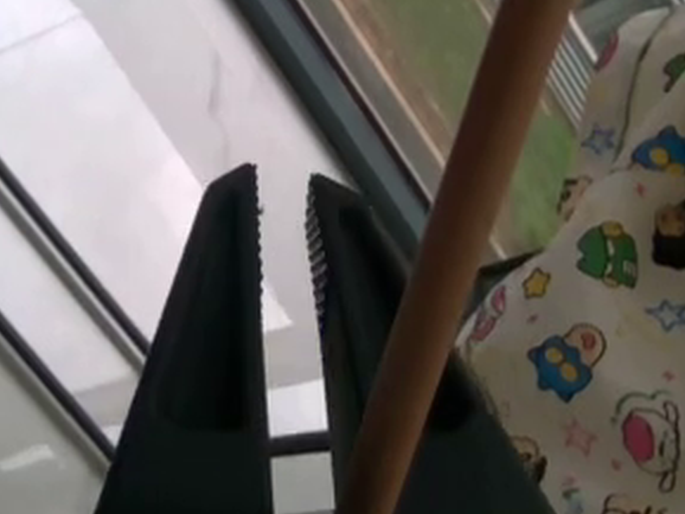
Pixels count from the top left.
[request] So how far away from us is the spot at pixel (551, 152) in this picture (m)?
[reply] 1.32
[request] Which is farther from the spot the photo was taken from, the spot at pixel (655, 204) or the spot at pixel (276, 259)?
[reply] spot at pixel (276, 259)
[request] For this image, determine the depth of the spot at pixel (600, 10). (Unit: m)
[reply] 1.17
